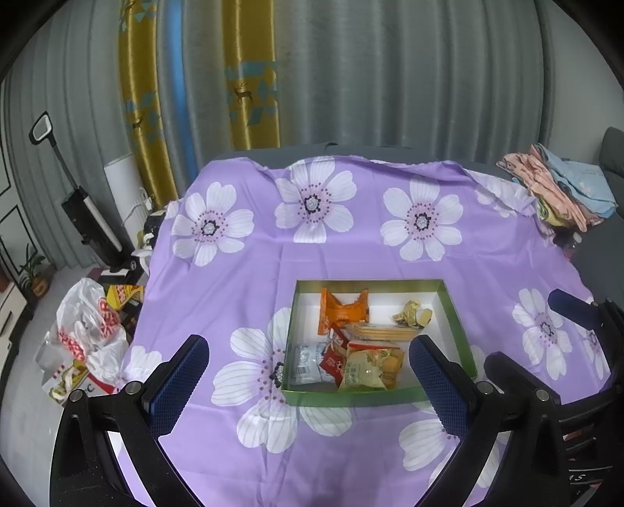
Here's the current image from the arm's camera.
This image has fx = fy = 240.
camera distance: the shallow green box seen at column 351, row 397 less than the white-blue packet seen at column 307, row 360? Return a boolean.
True

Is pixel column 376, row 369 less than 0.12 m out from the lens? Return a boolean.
False

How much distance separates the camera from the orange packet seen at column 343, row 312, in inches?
I'd estimate 14.8 in.

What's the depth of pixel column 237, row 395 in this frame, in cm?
Estimated at 31.6 cm.

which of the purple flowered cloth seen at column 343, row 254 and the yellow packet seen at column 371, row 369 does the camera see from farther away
It's the purple flowered cloth.

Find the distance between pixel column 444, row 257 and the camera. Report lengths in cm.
52.4 cm.

